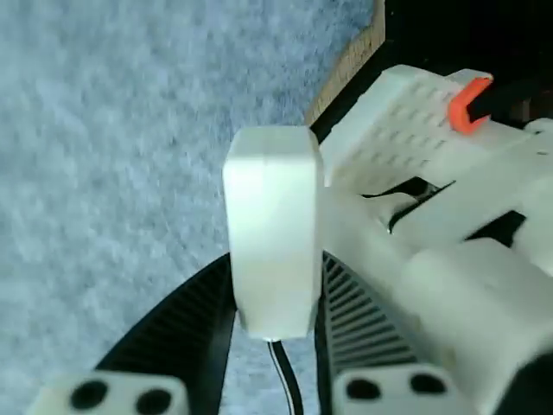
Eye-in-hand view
| depth order point 449,15 vs point 61,60 - farther | point 449,15 |
| estimated 3D distance, point 59,36 to point 449,15 | 13.5 centimetres |
| Euclidean point 61,60–point 342,285 | 10.2 centimetres |
| distance camera to point 342,285 | 10.9 centimetres |
| point 336,266 camera distance | 11.8 centimetres |
